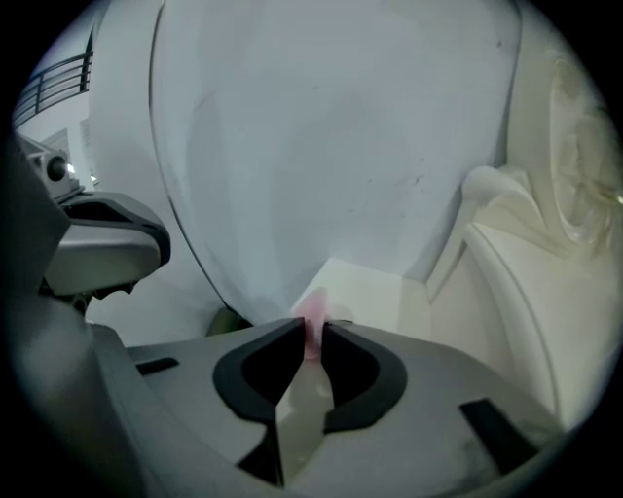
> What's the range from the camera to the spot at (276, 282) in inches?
12.1 inches
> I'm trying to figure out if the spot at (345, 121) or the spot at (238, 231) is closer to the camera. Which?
The spot at (345, 121)
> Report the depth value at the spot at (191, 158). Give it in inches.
10.2 inches
